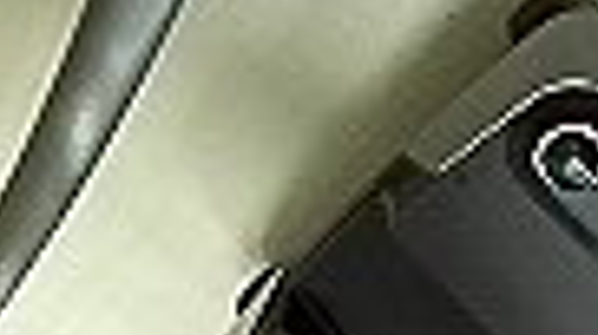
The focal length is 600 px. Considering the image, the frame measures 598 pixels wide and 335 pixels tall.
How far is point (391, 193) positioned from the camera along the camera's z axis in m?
0.58

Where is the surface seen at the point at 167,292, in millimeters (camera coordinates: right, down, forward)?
(-244, 237, 1156)

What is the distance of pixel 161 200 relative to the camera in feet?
3.43

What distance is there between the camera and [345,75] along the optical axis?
2.606 feet

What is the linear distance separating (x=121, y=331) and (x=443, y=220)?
0.95 m

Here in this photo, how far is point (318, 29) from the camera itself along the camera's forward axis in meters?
0.78

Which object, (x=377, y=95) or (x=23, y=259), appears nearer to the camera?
(x=23, y=259)

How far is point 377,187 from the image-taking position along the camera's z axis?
0.63m

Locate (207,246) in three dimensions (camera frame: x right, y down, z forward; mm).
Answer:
(-156, 137, 1054)

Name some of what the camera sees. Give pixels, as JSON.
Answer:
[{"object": "grey curved bar", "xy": [82, 108]}]

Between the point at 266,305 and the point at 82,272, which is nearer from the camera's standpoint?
the point at 266,305

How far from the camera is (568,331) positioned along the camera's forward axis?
49.3cm

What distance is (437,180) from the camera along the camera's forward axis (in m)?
0.51

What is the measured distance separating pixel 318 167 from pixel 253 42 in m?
0.20

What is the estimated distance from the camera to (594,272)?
1.514ft

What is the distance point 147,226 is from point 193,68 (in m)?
0.34

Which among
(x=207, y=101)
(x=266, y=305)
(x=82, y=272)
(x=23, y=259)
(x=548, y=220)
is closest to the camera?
(x=23, y=259)

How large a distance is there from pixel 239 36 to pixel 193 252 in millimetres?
424
